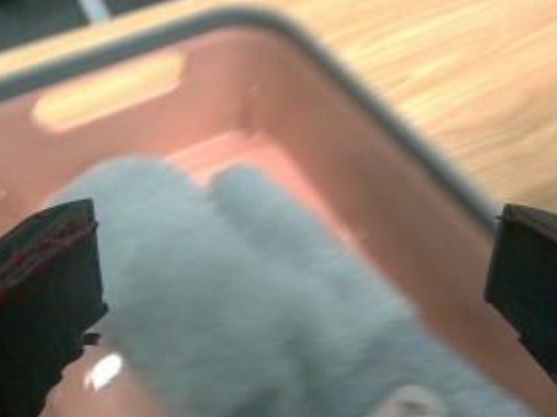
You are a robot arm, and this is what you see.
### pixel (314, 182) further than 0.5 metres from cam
No.

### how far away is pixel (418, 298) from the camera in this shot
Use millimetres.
Around 217 millimetres.

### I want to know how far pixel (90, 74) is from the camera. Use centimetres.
The depth is 21.3 centimetres.

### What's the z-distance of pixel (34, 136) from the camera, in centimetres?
Looks like 21.7 centimetres.

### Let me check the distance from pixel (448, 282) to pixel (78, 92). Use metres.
That's roughly 0.286 metres.

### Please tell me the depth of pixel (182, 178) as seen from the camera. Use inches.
8.1 inches, roughly.

